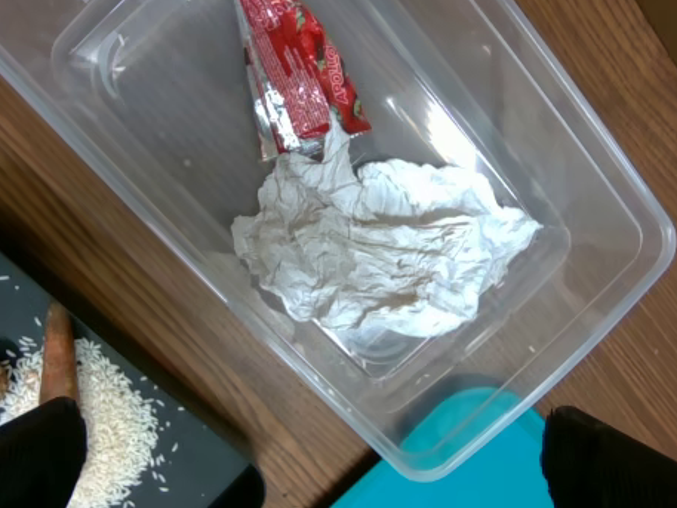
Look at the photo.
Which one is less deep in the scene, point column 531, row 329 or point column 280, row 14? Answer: point column 280, row 14
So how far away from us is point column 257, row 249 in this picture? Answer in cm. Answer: about 28.3 cm
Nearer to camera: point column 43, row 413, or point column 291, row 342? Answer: point column 43, row 413
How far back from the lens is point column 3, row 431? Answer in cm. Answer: about 7.3 cm
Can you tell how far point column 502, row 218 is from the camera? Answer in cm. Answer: about 32.4 cm
